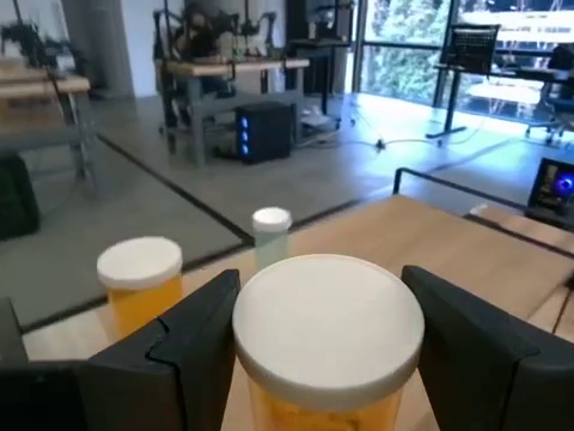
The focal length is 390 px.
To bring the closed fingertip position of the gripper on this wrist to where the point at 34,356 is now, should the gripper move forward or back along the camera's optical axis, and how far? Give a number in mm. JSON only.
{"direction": "forward", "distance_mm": 125}

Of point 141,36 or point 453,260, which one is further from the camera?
point 141,36

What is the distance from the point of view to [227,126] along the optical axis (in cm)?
363.1

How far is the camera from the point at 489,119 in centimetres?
439.4

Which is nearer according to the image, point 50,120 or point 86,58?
point 50,120

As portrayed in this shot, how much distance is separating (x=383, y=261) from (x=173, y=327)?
28.8 cm

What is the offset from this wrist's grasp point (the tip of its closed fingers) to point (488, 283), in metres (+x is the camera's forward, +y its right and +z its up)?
(0.203, 0.154, -0.035)

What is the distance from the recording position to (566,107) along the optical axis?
3.800 m

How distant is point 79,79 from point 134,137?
1793 mm

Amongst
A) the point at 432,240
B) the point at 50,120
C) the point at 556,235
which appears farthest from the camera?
the point at 50,120

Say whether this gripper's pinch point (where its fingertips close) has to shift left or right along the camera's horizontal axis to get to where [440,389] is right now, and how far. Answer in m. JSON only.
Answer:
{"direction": "right", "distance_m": 0.024}

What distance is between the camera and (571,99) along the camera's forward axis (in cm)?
376.0

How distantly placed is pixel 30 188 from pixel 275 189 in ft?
5.205

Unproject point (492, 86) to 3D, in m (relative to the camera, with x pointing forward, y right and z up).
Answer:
(4.289, 2.262, 1.420)

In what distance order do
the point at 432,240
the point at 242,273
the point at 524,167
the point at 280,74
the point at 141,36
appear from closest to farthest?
the point at 242,273 → the point at 432,240 → the point at 524,167 → the point at 280,74 → the point at 141,36

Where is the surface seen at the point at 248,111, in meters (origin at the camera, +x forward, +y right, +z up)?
(3.219, -0.325, 0.857)

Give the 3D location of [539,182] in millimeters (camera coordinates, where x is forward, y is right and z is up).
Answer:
(2410, 1570, 204)

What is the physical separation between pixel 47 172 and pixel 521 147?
170.17 inches

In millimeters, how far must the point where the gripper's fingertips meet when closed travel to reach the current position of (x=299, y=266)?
9

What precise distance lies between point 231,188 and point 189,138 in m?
0.942

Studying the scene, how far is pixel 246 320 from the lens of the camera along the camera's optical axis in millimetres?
90

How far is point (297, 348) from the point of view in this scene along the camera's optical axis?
82 millimetres

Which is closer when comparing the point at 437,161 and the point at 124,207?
the point at 124,207

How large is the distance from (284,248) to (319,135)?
13.010 feet

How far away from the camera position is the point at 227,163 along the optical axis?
3.427 metres

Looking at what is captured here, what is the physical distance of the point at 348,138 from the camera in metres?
4.109

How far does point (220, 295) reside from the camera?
8.7cm
